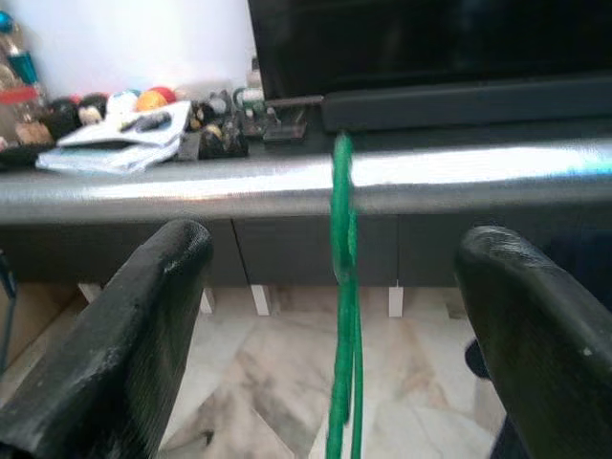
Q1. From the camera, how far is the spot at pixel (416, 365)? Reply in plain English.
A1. Looking through the camera, the spot at pixel (416, 365) is about 97.8cm away.

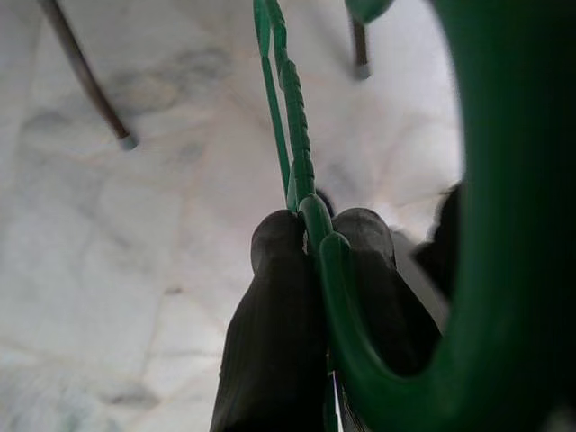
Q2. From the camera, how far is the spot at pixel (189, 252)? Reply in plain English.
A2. Looking through the camera, the spot at pixel (189, 252) is about 61.6cm away.

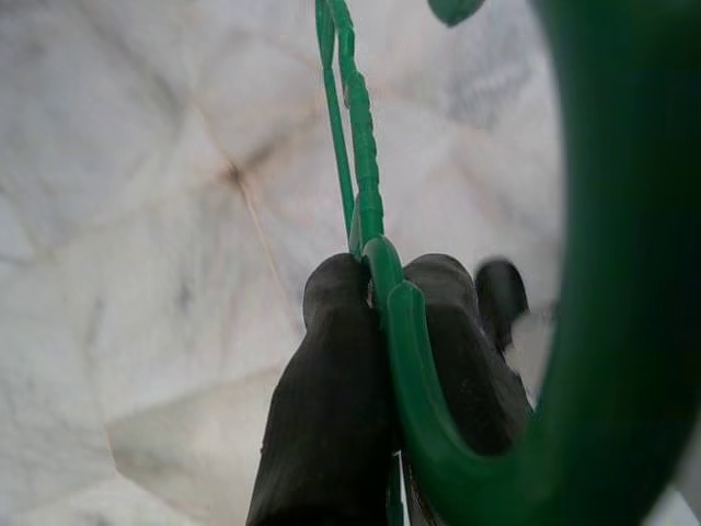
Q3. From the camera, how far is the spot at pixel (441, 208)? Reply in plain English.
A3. Looking through the camera, the spot at pixel (441, 208) is about 62.7cm away.

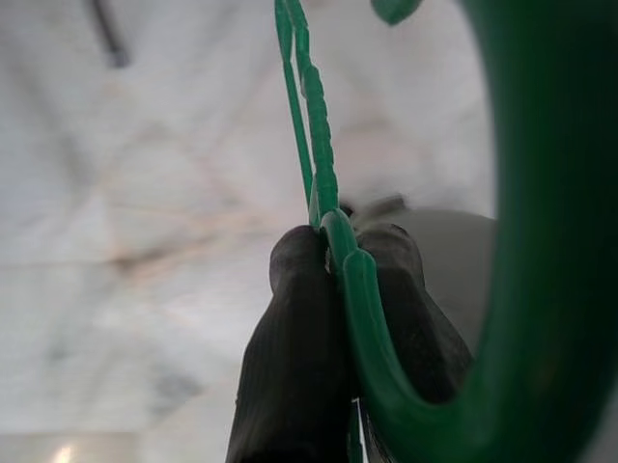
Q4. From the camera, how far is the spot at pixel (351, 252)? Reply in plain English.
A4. Looking through the camera, the spot at pixel (351, 252) is about 7.4cm away.

